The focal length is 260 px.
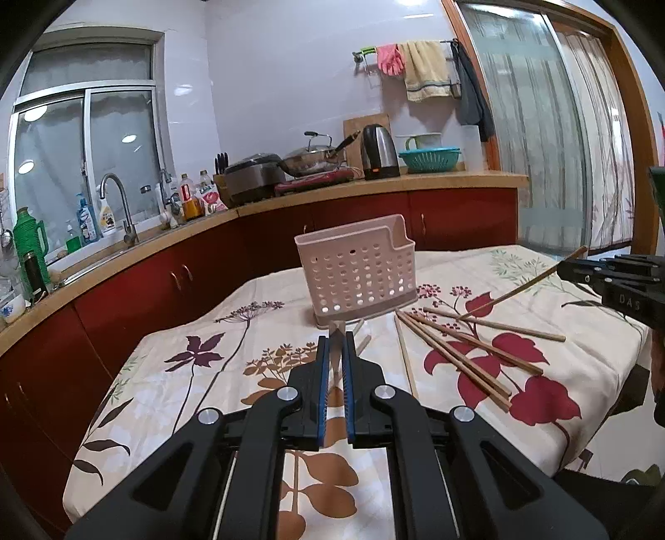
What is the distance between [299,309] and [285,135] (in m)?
1.315

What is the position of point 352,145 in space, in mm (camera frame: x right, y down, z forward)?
(98, -706, 1203)

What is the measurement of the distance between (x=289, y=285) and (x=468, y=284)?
16.71 inches

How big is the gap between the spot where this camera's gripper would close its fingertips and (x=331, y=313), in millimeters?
274

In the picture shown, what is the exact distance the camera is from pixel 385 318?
406mm

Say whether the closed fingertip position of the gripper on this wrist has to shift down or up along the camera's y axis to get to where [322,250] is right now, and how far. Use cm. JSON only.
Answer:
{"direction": "up", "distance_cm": 7.6}

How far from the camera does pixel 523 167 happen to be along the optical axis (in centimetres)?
113.7

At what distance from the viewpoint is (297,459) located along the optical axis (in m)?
0.202

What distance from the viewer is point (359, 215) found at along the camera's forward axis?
857 millimetres

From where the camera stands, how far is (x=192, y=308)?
31.80 inches

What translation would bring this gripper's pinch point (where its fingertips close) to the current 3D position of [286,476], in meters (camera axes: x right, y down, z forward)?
(-0.044, 0.151, 0.053)

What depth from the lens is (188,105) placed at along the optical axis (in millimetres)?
1216

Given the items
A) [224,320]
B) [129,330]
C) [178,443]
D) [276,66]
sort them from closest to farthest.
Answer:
[178,443], [224,320], [129,330], [276,66]

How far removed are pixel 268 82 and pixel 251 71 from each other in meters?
0.201

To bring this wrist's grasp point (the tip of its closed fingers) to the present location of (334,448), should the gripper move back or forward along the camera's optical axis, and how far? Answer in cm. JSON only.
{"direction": "forward", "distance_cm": 7.9}

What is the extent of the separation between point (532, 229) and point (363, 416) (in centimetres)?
181.1

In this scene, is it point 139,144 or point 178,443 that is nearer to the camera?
point 178,443

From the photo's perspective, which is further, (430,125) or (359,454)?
(430,125)

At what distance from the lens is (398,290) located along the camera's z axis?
0.415m

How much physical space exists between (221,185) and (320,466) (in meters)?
1.405

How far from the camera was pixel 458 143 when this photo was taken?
1058 millimetres

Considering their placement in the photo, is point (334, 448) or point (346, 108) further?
point (346, 108)

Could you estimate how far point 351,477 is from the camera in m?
0.177

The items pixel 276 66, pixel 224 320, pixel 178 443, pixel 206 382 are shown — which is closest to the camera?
pixel 178 443

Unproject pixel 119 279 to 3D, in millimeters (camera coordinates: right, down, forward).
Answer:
(-629, 0, 552)

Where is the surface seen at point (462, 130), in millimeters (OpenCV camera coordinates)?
(565, -655, 872)

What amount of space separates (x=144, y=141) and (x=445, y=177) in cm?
174.3
